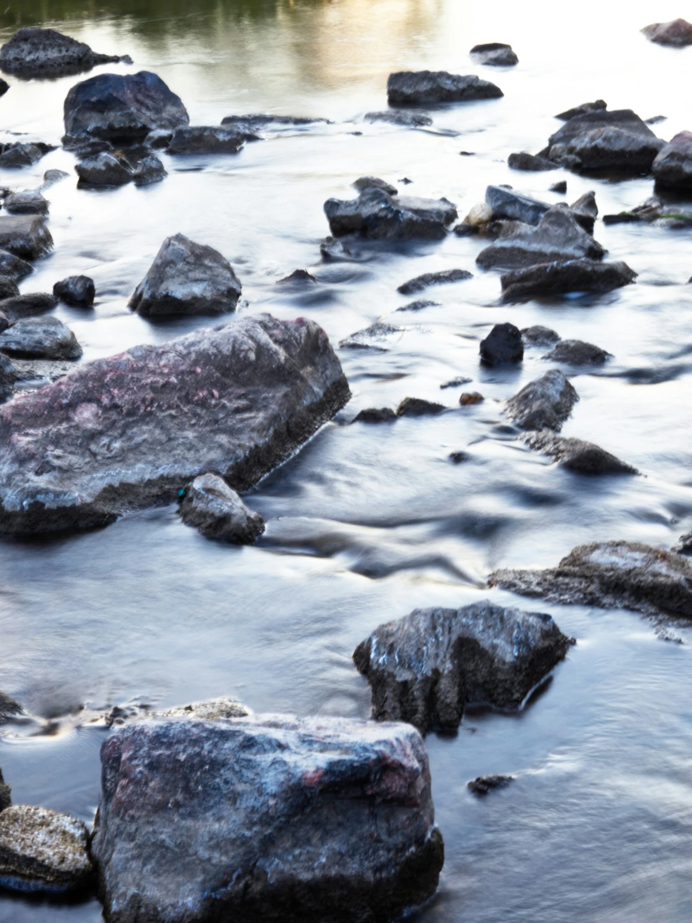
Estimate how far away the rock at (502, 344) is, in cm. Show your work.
Opposite edges: (480, 344), (524, 344)
Real size ≈ 21.0 cm
Size in the image = 524 − 480 = 44 px
Focal length ≈ 1250 px
Distance = focal length × real size / size in the image = 1250 × 21.0 / 44 = 596.6 cm
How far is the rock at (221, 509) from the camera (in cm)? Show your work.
Opposite edges: (188, 484), (248, 543)
Real size ≈ 30.4 cm
Size in the image = √((248 − 188)² + (543 − 484)²) = 84 px
Distance = focal length × real size / size in the image = 1250 × 30.4 / 84 = 452.4 cm
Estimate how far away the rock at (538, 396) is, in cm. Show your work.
Opposite edges: (515, 426), (570, 383)
Real size ≈ 30.0 cm
Size in the image = √((570 − 515)² + (426 − 383)²) = 70 px
Distance = focal length × real size / size in the image = 1250 × 30.0 / 70 = 535.7 cm
